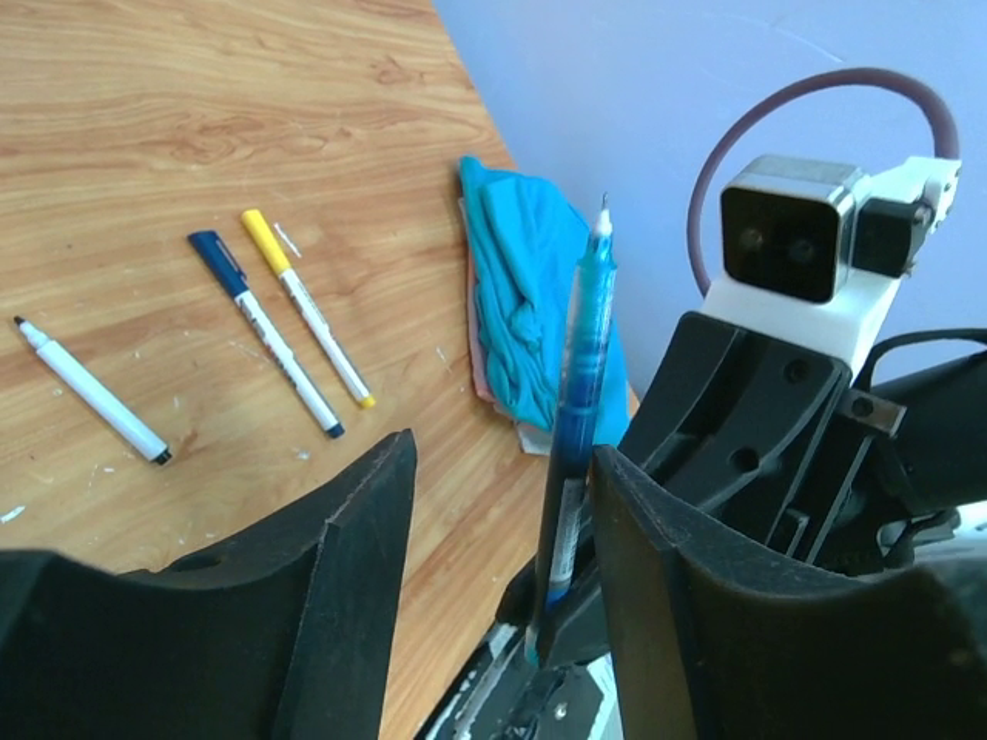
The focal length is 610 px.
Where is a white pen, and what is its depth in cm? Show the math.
Pixel: (50, 350)
Opposite edges: (14, 318), (166, 460)
Apparent size = √((166 − 14)² + (460 − 318)²) = 208 px
True size ≈ 8.6 cm
Distance from the camera = focal length × true size / apparent size = 610 × 8.6 / 208 = 25.2 cm
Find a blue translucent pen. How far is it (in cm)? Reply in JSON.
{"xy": [591, 301], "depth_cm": 12.4}
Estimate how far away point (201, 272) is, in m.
0.335
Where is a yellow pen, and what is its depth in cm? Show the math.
Pixel: (255, 224)
Opposite edges: (247, 210), (367, 407)
Apparent size = √((367 − 247)² + (407 − 210)²) = 231 px
True size ≈ 14.1 cm
Distance from the camera = focal length × true size / apparent size = 610 × 14.1 / 231 = 37.2 cm
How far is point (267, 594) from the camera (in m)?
0.062
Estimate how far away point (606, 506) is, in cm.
12.0
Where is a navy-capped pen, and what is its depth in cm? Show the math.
Pixel: (207, 242)
Opposite edges: (198, 231), (342, 432)
Apparent size = √((342 − 198)² + (432 − 231)²) = 247 px
True size ≈ 13.9 cm
Distance from the camera = focal length × true size / apparent size = 610 × 13.9 / 247 = 34.3 cm
